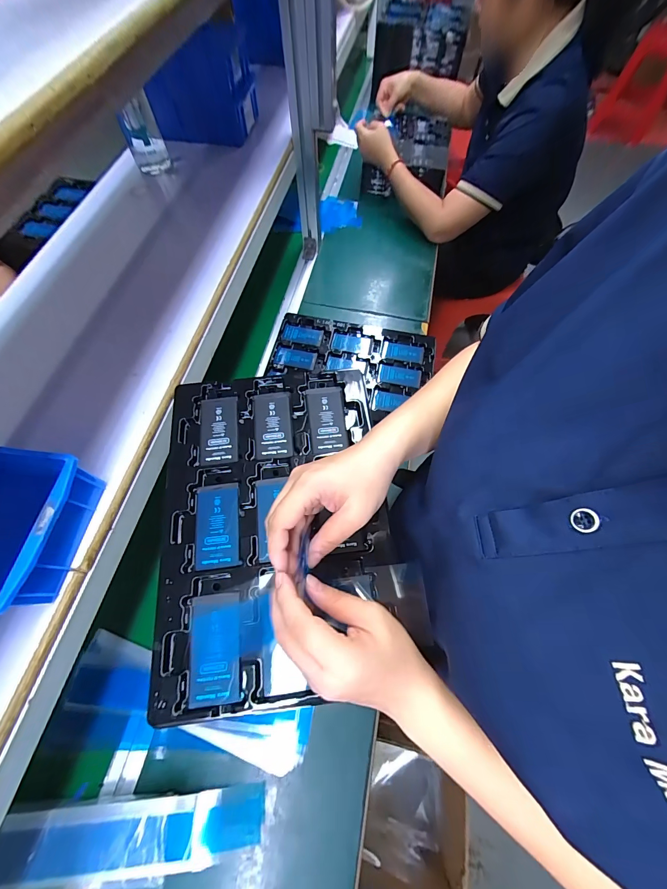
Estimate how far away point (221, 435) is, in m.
0.39
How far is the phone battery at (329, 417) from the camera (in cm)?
39.1
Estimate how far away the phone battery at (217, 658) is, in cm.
29.7
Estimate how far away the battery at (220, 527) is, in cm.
34.1
